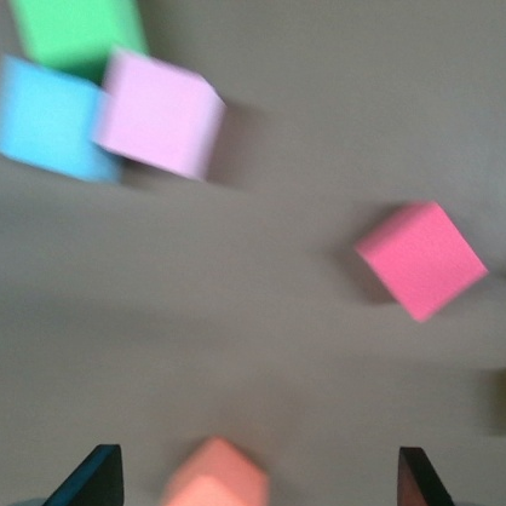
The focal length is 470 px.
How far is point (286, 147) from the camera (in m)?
0.372
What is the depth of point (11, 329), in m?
0.407
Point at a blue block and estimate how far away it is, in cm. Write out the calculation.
Pixel: (47, 109)
Edge pixels: (46, 168), (73, 76)
Apparent size = √((73 − 46)² + (168 − 76)²) = 96 px
Physical size ≈ 6.4 cm
Distance from the camera = focal length × physical size ÷ apparent size = 470 × 6.4 ÷ 96 = 31.3 cm
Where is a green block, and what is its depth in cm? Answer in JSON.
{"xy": [72, 36], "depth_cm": 30.3}
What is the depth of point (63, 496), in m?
0.117
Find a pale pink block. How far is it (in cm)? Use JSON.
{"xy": [217, 495], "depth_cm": 35.9}
